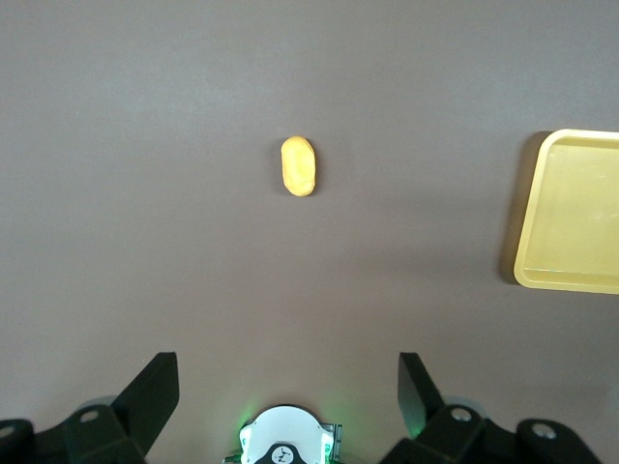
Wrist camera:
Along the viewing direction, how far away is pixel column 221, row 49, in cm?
It's about 59 centimetres away.

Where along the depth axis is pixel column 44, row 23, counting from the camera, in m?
Looks like 0.59 metres.

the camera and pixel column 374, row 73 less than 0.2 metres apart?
no

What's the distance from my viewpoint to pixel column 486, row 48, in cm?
Close to 57 centimetres.

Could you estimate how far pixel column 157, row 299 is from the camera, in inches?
The depth is 27 inches.

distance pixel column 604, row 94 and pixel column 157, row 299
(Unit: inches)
Straight line: 33 inches.

